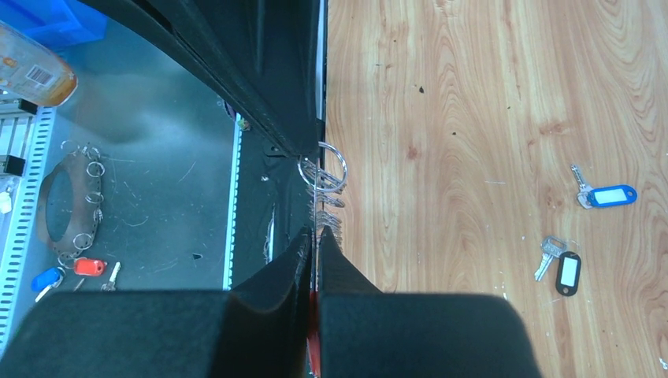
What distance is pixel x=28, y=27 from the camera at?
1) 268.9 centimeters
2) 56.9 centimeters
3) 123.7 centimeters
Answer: 2
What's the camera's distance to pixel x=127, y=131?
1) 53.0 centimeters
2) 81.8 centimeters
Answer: 1
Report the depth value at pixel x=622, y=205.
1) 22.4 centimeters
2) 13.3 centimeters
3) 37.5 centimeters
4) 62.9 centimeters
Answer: 3
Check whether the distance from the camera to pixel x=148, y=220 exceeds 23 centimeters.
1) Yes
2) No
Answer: 1
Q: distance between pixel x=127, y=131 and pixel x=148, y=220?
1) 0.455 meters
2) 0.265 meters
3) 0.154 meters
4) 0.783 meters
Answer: 3
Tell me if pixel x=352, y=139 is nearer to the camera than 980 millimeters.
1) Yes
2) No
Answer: 1
